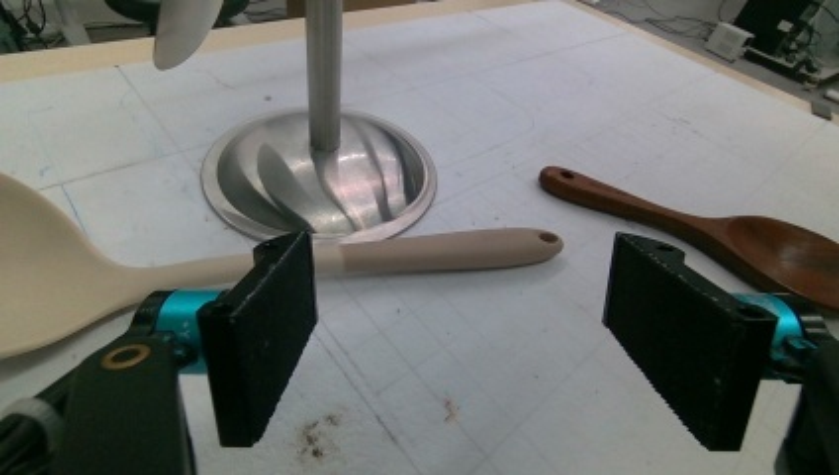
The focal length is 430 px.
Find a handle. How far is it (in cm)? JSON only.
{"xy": [513, 246], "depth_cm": 24.1}
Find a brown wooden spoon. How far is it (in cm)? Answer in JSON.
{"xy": [782, 258], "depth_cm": 28.1}
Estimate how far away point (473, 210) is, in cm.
27.8
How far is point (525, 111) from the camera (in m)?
0.38
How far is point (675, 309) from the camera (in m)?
0.08
